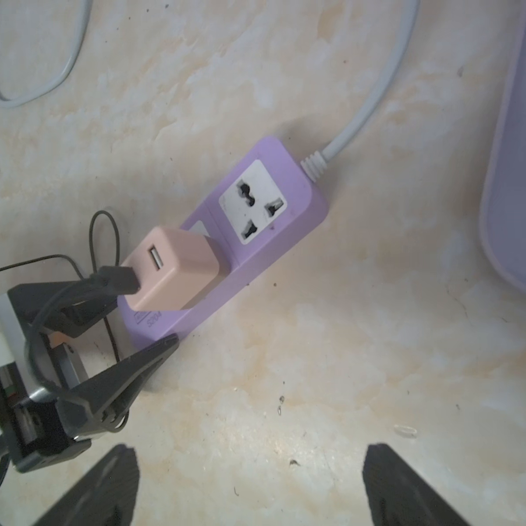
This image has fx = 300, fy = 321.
Still short of the pink adapter after the jaws advance 3 cm straight ahead? True or false?
=> true
Which way should I jog the tool to line it up with the pink adapter, left or right?
=> left
